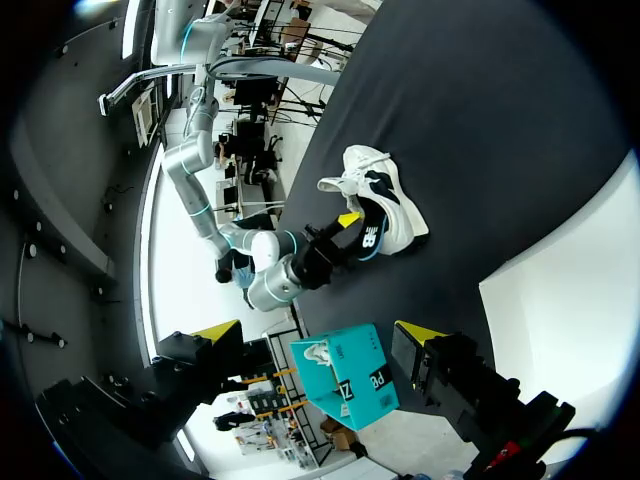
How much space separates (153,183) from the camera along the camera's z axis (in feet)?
9.899

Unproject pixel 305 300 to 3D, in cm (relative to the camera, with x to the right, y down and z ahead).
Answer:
(-6.2, 27.2, 101.4)

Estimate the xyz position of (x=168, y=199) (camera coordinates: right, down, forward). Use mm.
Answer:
(-2963, -906, 3355)

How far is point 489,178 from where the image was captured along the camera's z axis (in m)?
0.239

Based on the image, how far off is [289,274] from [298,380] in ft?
10.562

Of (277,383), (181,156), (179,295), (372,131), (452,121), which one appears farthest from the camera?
(179,295)

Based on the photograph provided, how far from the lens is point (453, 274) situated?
0.327 metres

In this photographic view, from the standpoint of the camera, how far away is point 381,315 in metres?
0.522

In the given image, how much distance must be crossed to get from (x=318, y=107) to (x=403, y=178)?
1.414 meters

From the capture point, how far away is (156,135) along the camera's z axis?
334.9cm

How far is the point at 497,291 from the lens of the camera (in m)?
0.181

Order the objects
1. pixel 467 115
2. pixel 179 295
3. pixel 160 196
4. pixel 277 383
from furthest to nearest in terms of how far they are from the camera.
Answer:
pixel 160 196 > pixel 179 295 > pixel 277 383 > pixel 467 115

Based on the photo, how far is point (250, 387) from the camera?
2490 millimetres

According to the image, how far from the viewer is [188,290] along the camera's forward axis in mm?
2900

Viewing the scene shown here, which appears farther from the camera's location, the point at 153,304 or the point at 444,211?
the point at 153,304

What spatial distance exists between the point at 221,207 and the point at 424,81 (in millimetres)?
3676

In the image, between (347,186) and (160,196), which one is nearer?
(347,186)

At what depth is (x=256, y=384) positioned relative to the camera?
2546 mm

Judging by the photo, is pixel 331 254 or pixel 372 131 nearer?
pixel 331 254

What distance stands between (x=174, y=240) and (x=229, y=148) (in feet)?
6.099

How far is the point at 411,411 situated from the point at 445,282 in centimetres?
39.9

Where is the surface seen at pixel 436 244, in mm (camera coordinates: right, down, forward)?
(224, -1, 356)

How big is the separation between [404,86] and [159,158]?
4.813 metres
